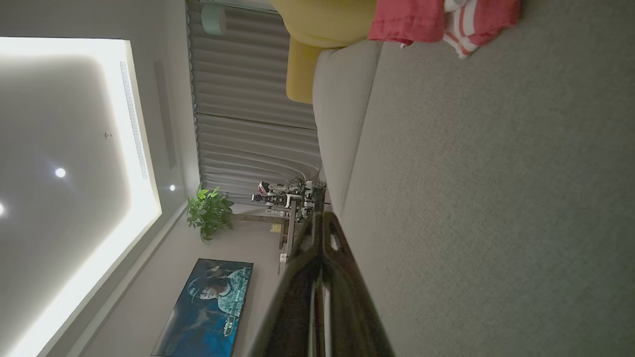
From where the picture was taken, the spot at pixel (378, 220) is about 309 mm away.
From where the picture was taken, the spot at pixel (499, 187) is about 147 mm away.
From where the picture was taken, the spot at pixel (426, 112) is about 226 mm away.
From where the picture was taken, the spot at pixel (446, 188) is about 191 mm away.
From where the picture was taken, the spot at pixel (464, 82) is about 183 mm away.
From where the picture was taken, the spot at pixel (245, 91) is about 3548 mm away.
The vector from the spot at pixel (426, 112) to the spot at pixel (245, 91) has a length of 3711 mm.
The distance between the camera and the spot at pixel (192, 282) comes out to 2956 mm.
